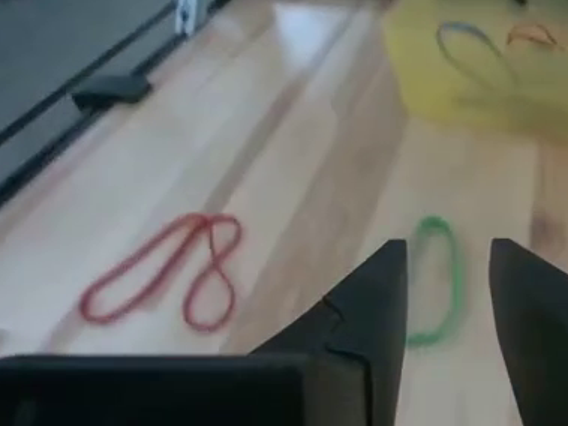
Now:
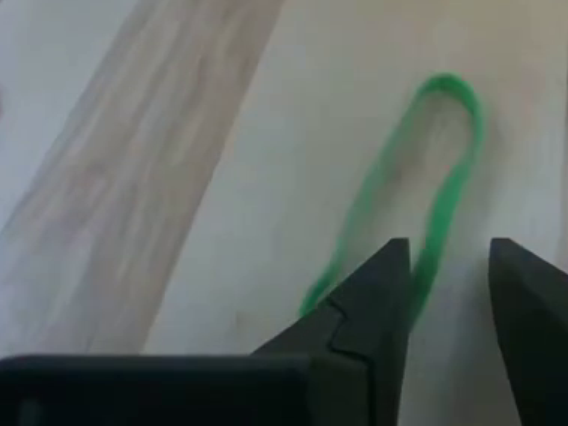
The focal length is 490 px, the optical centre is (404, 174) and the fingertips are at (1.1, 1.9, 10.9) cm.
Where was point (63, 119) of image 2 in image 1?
[276, 239]
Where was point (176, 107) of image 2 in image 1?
[332, 233]
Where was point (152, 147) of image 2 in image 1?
[322, 252]
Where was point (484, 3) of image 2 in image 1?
[487, 189]
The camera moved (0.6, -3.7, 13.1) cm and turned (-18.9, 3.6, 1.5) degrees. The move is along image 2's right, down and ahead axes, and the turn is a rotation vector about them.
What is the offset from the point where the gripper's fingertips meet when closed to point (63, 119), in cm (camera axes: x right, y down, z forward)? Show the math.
Match in image 1: (276, 239)
Lens distortion: small
Corrected for the turn = (276, 239) rotated by (18.9, -3.6, -1.5) degrees = (240, 79)
Shift in x = 240 - 63 = 177 px
Pixels from centre = 240 - 404 = -164 px
Depth = (focal length * move right - pixels from centre * move ahead) / shift = (490 * 0.6 - (-164) * 13.1) / 177 = (294 - (-2148.4)) / 177 = 2442.4 / 177 = 13.8 cm
Right of the camera = (x - centre x) * depth / focal length = (63 - 404) * 13.8 / 490 = -9.6 cm
Down from the camera = (y - centre y) * depth / focal length = (119 - 174) * 13.8 / 490 = -1.5 cm
From the fingertips = (right, down, depth) - fingertips = (-9.6, -1.5, 13.8) - (1.1, 1.9, 10.9) = (-10.7, -3.4, 2.9) cm
Between the fingers? no
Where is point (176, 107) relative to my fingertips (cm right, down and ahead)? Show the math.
Match in image 1: (332, 233)
Lens distortion: small
Corrected for the turn = (332, 233) rotated by (18.9, -3.6, -1.5) degrees = (298, 72)
Shift in x = 298 - 176 = 122 px
Pixels from centre = 298 - 404 = -106 px
Depth = (focal length * move right - pixels from centre * move ahead) / shift = (490 * 0.6 - (-106) * 13.1) / 122 = (294 - (-1388.6)) / 122 = 1682.6 / 122 = 13.8 cm
Right of the camera = (x - centre x) * depth / focal length = (176 - 404) * 13.8 / 490 = -6.4 cm
Down from the camera = (y - centre y) * depth / focal length = (107 - 174) * 13.8 / 490 = -1.9 cm
From the fingertips = (right, down, depth) - fingertips = (-6.4, -1.9, 13.8) - (1.1, 1.9, 10.9) = (-7.5, -3.8, 2.9) cm
Between the fingers? no
